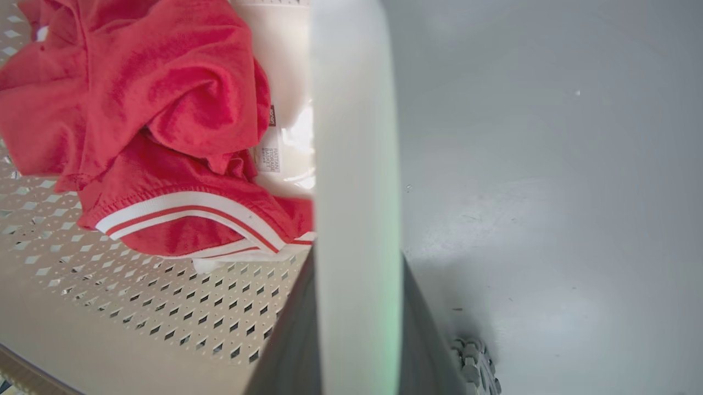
Between the surface at (481, 283) and the surface at (508, 146), the nearer to the camera turns out to be the surface at (508, 146).
The distance of the surface at (564, 120) from the surface at (477, 71) is about 4.0 in.
The range from the camera to the surface at (621, 142) is 10.3 in.
